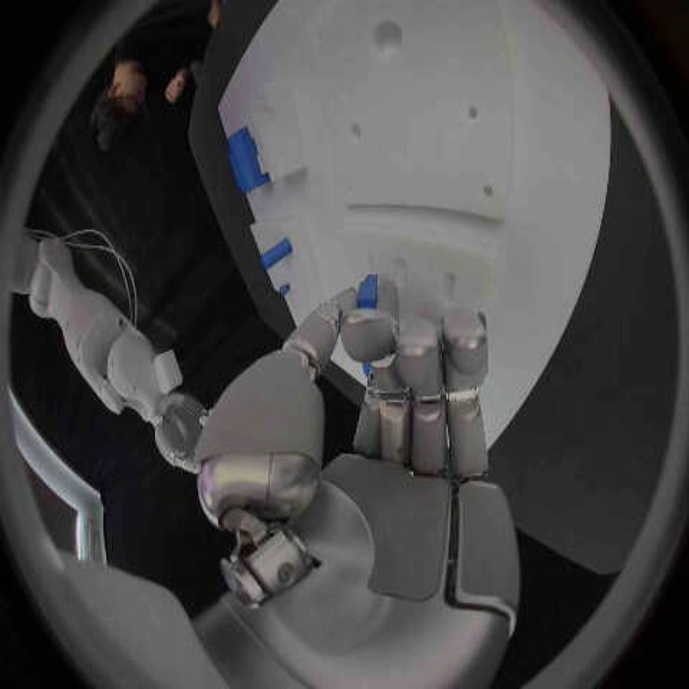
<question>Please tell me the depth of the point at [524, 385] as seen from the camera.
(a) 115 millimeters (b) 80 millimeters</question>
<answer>(a)</answer>
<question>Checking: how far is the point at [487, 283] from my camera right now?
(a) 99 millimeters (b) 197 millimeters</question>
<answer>(a)</answer>
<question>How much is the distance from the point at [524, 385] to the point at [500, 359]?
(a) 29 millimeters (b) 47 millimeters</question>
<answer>(a)</answer>
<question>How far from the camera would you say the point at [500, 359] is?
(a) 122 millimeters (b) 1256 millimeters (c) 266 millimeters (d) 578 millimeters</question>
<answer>(a)</answer>
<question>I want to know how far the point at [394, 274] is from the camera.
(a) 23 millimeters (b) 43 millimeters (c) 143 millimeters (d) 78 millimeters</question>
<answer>(c)</answer>
